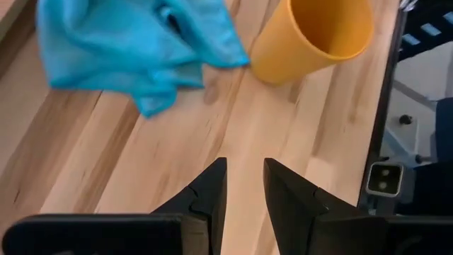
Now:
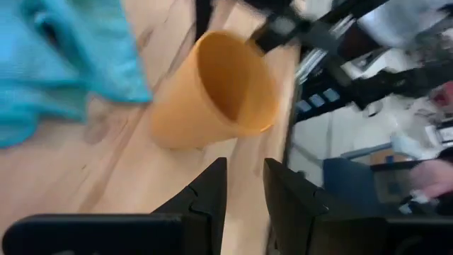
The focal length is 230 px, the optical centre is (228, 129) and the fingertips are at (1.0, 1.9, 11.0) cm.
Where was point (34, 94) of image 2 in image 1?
[170, 72]
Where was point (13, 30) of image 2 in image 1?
[153, 27]
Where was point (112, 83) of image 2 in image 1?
[217, 53]
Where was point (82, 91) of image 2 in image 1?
[198, 64]
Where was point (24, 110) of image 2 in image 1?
[167, 85]
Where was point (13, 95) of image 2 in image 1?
[158, 75]
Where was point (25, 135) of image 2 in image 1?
[171, 103]
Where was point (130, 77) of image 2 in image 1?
[229, 45]
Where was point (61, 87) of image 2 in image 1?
[185, 63]
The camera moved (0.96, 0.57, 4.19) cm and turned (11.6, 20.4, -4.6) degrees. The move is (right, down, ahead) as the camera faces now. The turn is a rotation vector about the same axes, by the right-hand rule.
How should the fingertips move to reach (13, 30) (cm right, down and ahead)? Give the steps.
Match in image 1: (153, 27)
Lens distortion: small
With the camera's turn undone = (153, 27) rotated by (-11.6, -20.4, 4.6) degrees = (65, 56)
Parallax in x = 65 - 13 = 52 px
Pixels from centre = 65 - 228 = -163 px
Depth = (focal length * move right - pixels from centre * move ahead) / parallax = (230 * 0.96 - (-163) * 4.19) / 52 = (220.8 - (-682.97)) / 52 = 903.77 / 52 = 17.4 cm
Right of the camera = (x - centre x) * depth / focal length = (13 - 228) * 17.4 / 230 = -16.3 cm
Down from the camera = (y - centre y) * depth / focal length = (30 - 129) * 17.4 / 230 = -7.5 cm
Offset = (right, down, depth) - fingertips = (-16.3, -7.5, 17.4) - (1.0, 1.9, 11.0) = (-17.3, -9.4, 6.4) cm
Between the fingers? no
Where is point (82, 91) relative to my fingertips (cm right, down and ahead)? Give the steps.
Match in image 1: (198, 64)
Lens distortion: small
With the camera's turn undone = (198, 64) rotated by (-11.6, -20.4, 4.6) degrees = (114, 102)
Parallax in x = 114 - 82 = 32 px
Pixels from centre = 114 - 228 = -114 px
Depth = (focal length * move right - pixels from centre * move ahead) / parallax = (230 * 0.96 - (-114) * 4.19) / 32 = (220.8 - (-477.66)) / 32 = 698.46 / 32 = 21.8 cm
Right of the camera: about -14.0 cm
Down from the camera: about -3.6 cm
Offset = (right, down, depth) - fingertips = (-14.0, -3.6, 21.8) - (1.0, 1.9, 11.0) = (-15.0, -5.5, 10.8) cm
Between the fingers? no
